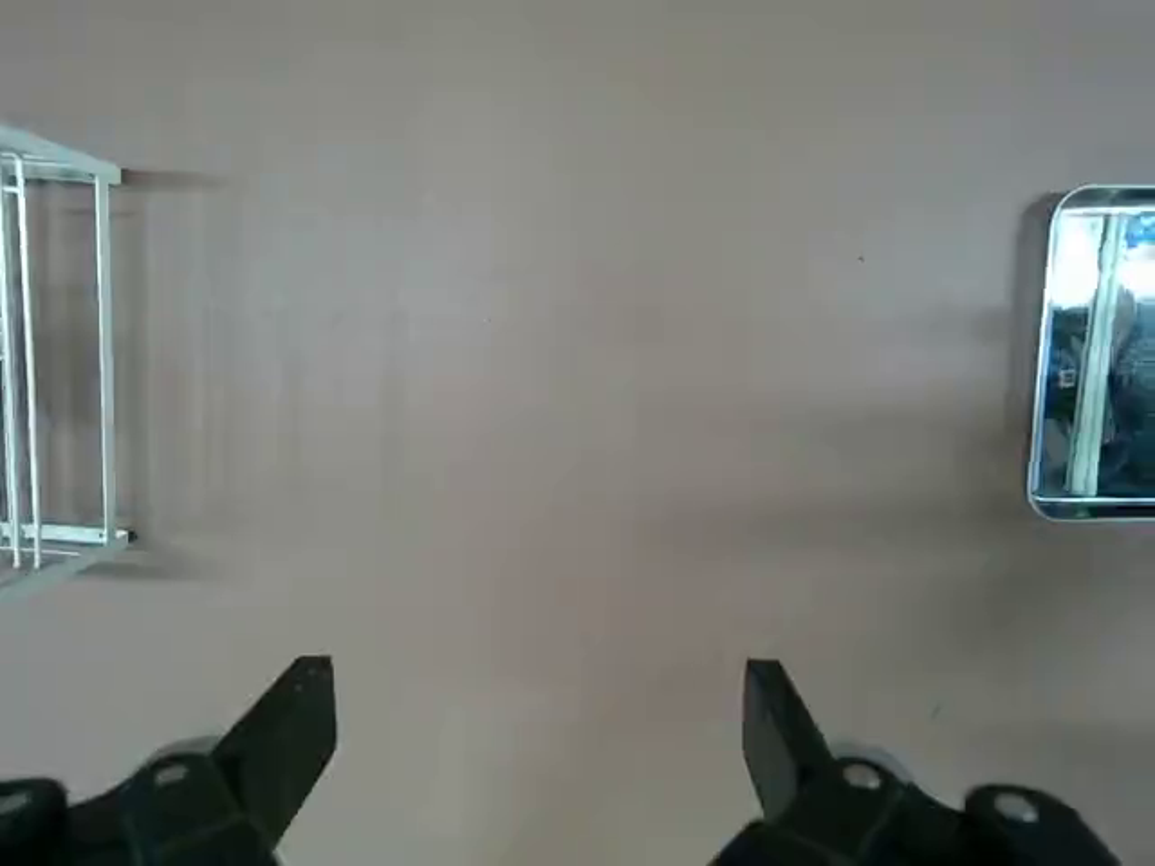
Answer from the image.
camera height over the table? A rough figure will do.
57 cm

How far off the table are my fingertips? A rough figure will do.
43 cm

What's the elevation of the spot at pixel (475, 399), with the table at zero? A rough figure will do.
0 cm

